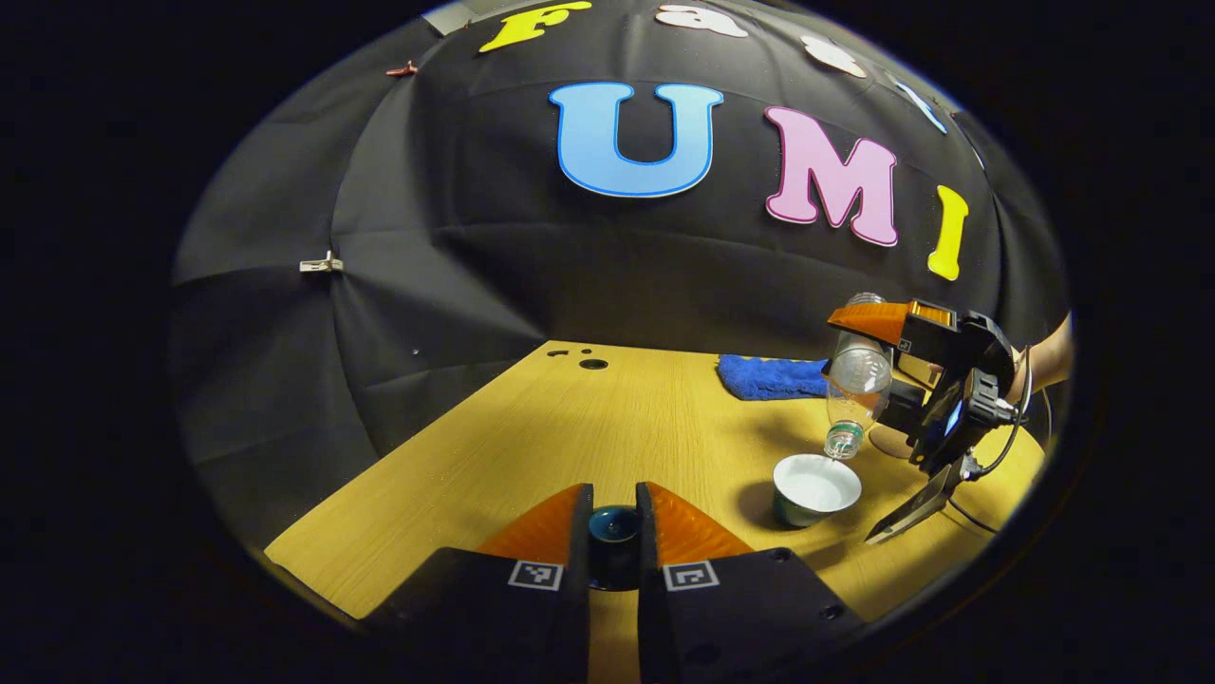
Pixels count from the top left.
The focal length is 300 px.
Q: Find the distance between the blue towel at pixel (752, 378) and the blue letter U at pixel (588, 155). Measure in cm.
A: about 54.3 centimetres
